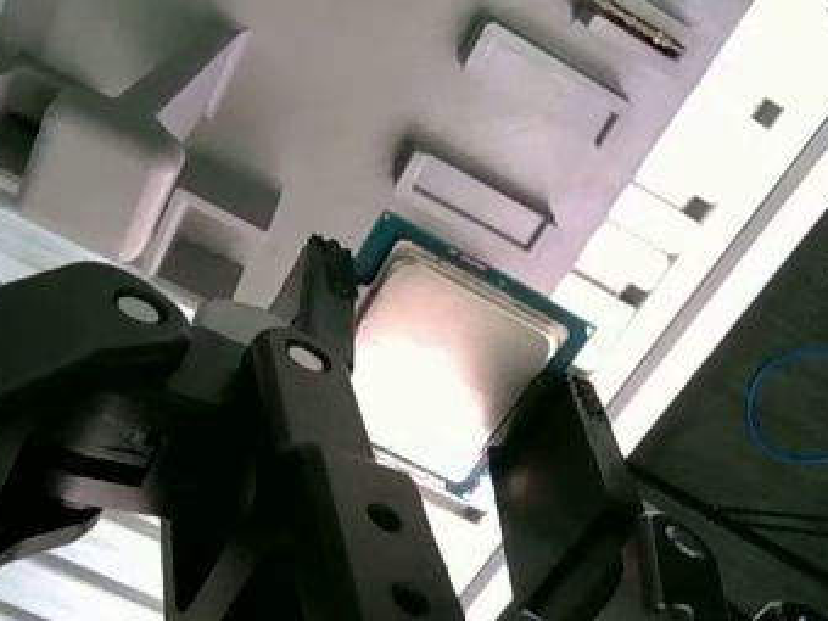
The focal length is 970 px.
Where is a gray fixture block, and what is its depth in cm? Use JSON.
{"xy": [505, 62], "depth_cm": 31.5}
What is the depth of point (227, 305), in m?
0.125
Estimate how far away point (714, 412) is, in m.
1.374
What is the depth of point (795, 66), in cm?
32.9
